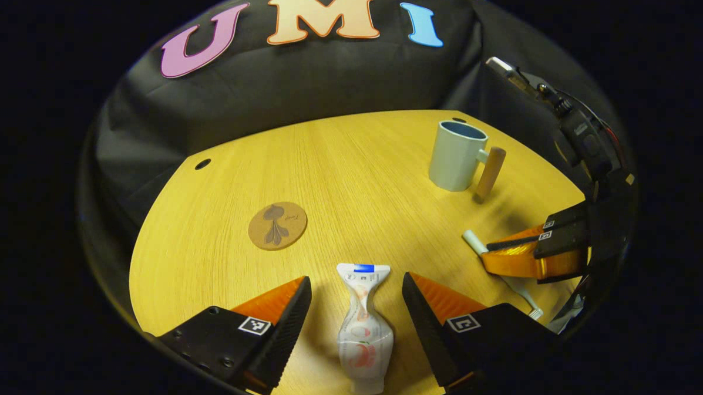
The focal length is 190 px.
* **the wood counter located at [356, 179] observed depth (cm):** 30.2
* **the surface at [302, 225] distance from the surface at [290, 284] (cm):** 11.2
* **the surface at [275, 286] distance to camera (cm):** 16.6
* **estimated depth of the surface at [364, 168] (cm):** 32.3
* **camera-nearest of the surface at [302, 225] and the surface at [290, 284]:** surface at [290, 284]
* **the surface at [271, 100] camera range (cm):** 46.0
